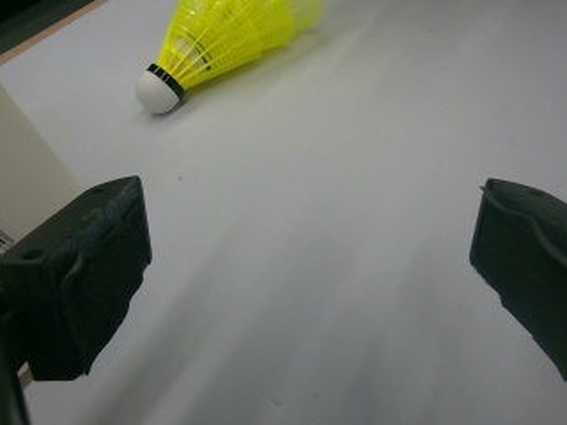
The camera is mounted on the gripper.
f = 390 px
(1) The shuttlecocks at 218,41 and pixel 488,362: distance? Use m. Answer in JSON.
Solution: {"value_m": 0.221}
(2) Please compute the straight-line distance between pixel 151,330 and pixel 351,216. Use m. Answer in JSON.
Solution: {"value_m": 0.094}
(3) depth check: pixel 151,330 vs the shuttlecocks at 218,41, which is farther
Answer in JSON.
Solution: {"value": "shuttlecocks at 218,41"}
